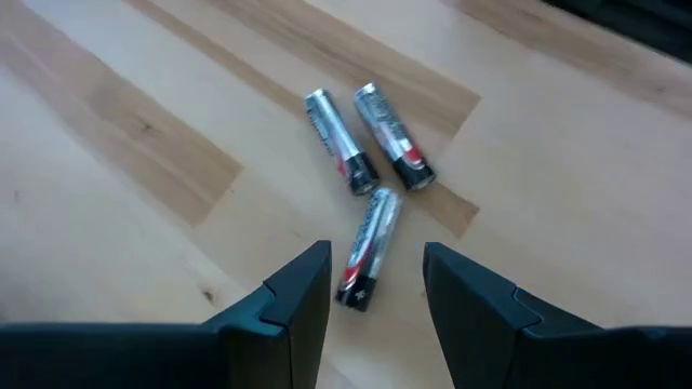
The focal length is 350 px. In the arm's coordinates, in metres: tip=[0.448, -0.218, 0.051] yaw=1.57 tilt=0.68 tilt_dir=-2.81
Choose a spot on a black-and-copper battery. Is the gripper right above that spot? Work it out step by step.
Black-and-copper battery: at (369, 249)
Going straight down, the gripper lands at: (397, 270)
Error right in the picture ~ -0.010 m
Error up in the picture ~ 0.008 m
Picture right, in the arm's axes = (cos(yaw), sin(yaw)) = (cos(1.57), sin(1.57)) = (0.001, 1.000)
Picture up, in the arm's axes = (-sin(yaw), cos(yaw)) = (-1.000, 0.001)
Move = error right * picture right + error up * picture up = -0.010 * (0.001, 1.000) + 0.008 * (-1.000, 0.001) = (-0.008, -0.010) m
New position = tip + move = (0.448, -0.218) + (-0.008, -0.010) = (0.440, -0.228) m
Distance to move = sqrt((-0.008)**2 + (-0.010)**2) = 0.013 m
Lined up (within 0.02 m)? 0.013 < 0.02, so yes
